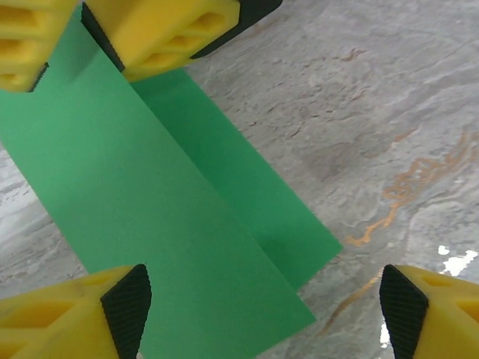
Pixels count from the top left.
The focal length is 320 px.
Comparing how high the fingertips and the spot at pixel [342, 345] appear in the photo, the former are higher.
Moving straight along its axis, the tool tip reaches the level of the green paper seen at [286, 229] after 4.9cm.
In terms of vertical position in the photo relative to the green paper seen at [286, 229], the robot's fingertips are further down.
